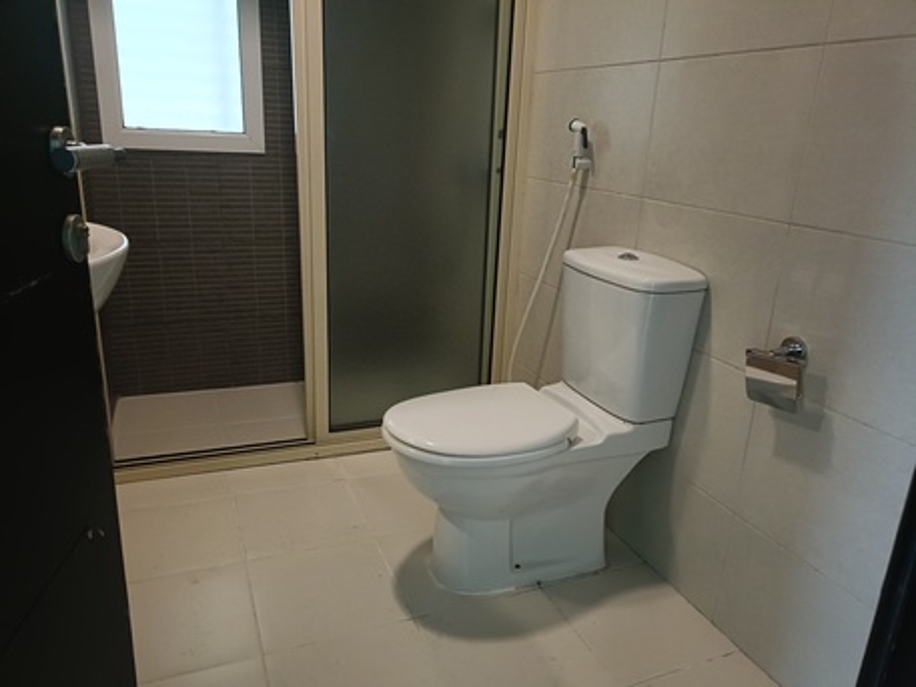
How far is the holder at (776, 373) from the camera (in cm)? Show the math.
Endpoints: (789, 336), (789, 411)
Physical size: about 14.0 cm
Size in the image = 411 - 336 = 75 px
Focal length: about 660 px
Depth = focal length * physical size / size in the image = 660 * 14.0 / 75 = 123.2 cm
